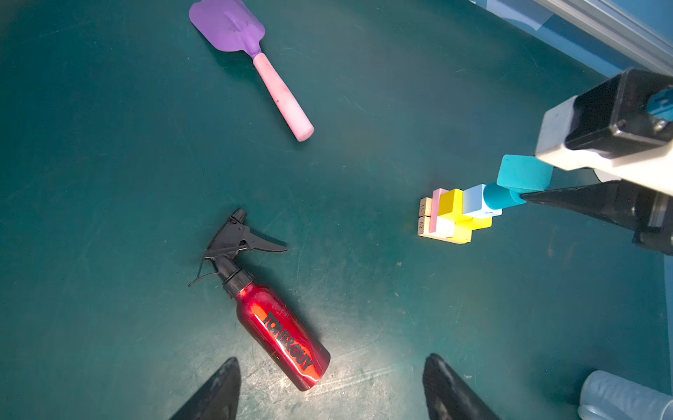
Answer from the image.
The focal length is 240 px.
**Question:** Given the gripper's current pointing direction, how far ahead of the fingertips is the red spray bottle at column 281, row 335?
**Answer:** 11.0 centimetres

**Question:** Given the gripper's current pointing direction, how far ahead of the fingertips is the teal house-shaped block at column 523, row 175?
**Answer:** 14.9 centimetres

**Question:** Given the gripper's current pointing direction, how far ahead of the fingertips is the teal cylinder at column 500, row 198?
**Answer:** 17.8 centimetres

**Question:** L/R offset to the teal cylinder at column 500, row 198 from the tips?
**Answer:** right by 18.4 centimetres

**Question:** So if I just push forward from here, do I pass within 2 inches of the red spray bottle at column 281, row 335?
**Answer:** no

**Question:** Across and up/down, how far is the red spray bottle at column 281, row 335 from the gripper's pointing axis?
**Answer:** left by 4.9 centimetres, then down by 10.5 centimetres

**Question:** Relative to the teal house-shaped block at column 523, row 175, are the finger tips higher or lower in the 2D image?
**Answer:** lower

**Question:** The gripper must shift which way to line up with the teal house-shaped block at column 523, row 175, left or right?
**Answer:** right

